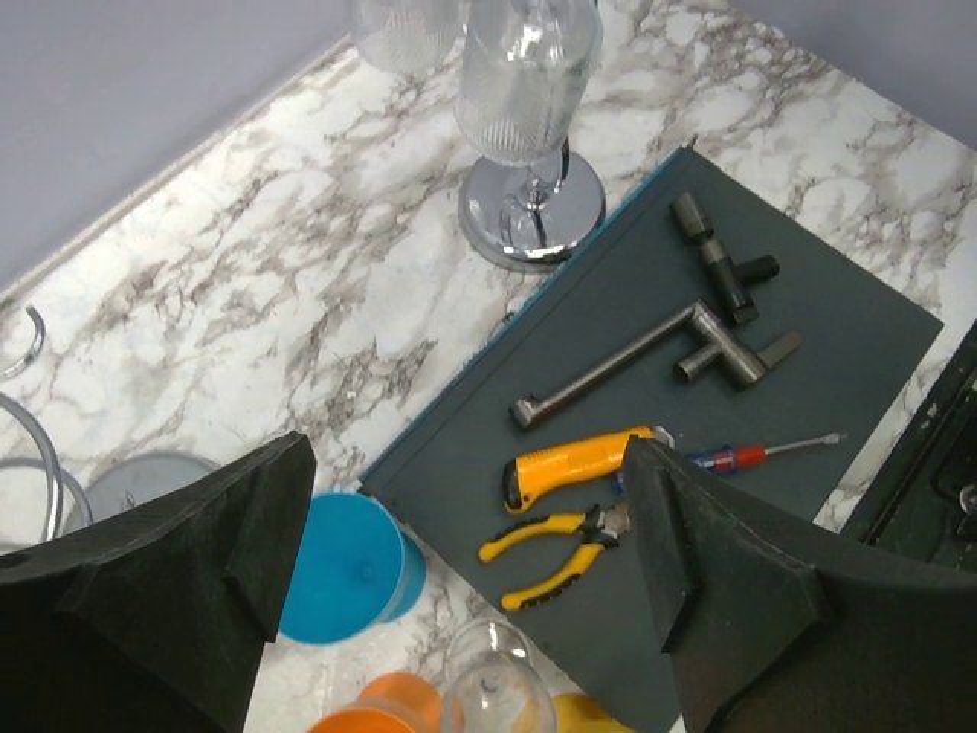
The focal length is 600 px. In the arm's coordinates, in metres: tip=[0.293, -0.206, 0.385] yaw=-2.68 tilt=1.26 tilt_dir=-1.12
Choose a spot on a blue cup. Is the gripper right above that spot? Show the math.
Blue cup: pixel (357, 576)
Spot straight below the gripper: (474, 561)
Offset right in the picture ≈ -0.084 m
Offset up in the picture ≈ -0.012 m
Picture right, in the arm's axes = (cos(yaw), sin(yaw)) = (cos(-2.68), sin(-2.68)) = (-0.895, -0.445)
Picture up, in the arm's axes = (-sin(yaw), cos(yaw)) = (0.445, -0.895)
Move = offset right × picture right + offset up × picture up = -0.084 × (-0.895, -0.445) + (-0.012) × (0.445, -0.895) = (0.070, 0.048) m
Goal = tip + move = (0.293, -0.206) + (0.070, 0.048) = (0.363, -0.158) m
Distance to move = √(0.070² + 0.048²) = 0.085 m
Lined up (within 0.02 m)? 0.085 ≥ 0.02, so no
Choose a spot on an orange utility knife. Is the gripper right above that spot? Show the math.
Orange utility knife: pixel (541, 472)
Spot straight below the gripper: (474, 561)
Offset right in the picture ≈ 0.050 m
Offset up in the picture ≈ 0.063 m
Picture right, in the arm's axes = (cos(yaw), sin(yaw)) = (cos(-2.68), sin(-2.68)) = (-0.895, -0.445)
Picture up, in the arm's axes = (-sin(yaw), cos(yaw)) = (0.445, -0.895)
Move = offset right × picture right + offset up × picture up = 0.050 × (-0.895, -0.445) + 0.063 × (0.445, -0.895) = (-0.017, -0.079) m
Goal = tip + move = (0.293, -0.206) + (-0.017, -0.079) = (0.276, -0.285) m
Distance to move = √((-0.017)² + (-0.079)²) = 0.081 m
Lined up (within 0.02 m)? 0.081 ≥ 0.02, so no
